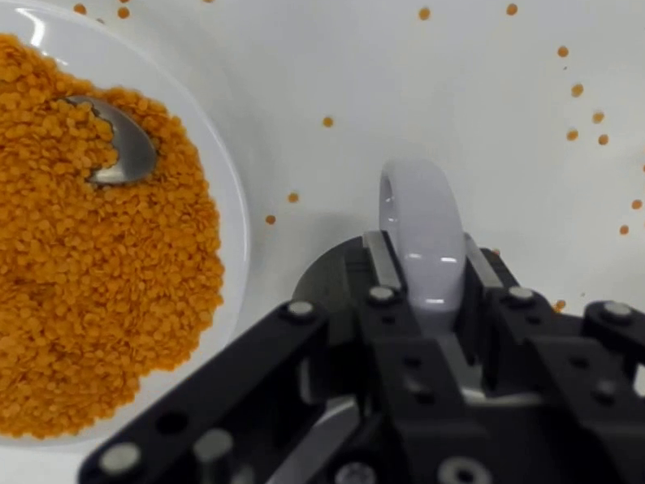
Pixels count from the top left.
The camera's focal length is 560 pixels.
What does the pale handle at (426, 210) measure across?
2.0 centimeters
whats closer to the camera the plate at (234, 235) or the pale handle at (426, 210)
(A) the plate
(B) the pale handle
B
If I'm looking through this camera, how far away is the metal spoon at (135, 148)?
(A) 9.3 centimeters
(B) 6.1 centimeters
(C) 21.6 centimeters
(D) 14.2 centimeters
C
